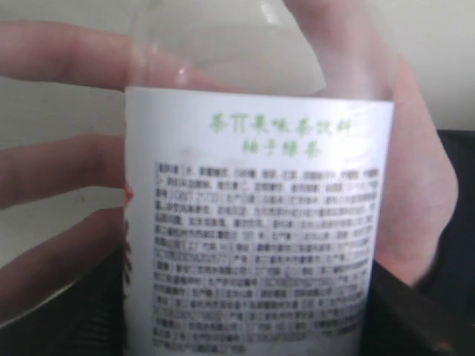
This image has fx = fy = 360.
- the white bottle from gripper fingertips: 0.071 meters
